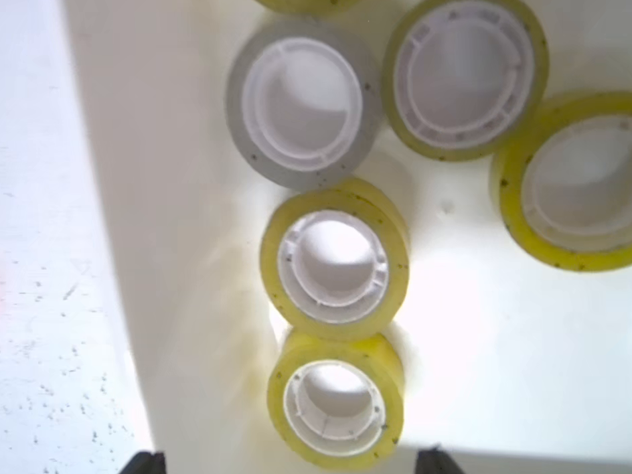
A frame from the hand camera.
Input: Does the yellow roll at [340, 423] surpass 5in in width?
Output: no
